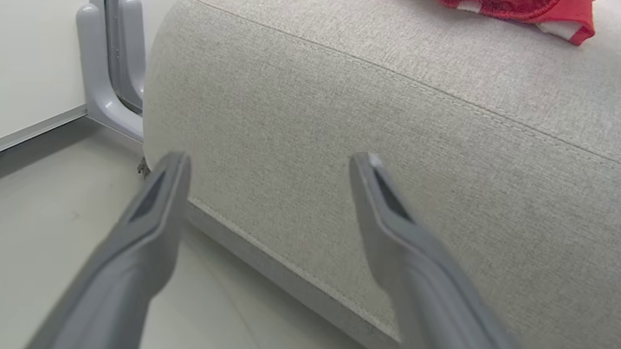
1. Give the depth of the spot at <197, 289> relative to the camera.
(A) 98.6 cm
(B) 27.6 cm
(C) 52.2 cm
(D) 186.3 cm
(C)
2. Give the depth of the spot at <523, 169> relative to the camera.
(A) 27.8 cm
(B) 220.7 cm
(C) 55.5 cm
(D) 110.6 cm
(A)
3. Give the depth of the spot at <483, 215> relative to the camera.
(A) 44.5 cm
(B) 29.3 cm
(B)
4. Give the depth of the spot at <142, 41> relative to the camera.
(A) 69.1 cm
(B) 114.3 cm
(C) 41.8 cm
(A)
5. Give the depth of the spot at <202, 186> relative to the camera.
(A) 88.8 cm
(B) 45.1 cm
(B)
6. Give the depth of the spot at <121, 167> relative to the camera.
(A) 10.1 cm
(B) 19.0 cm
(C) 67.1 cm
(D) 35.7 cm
(C)
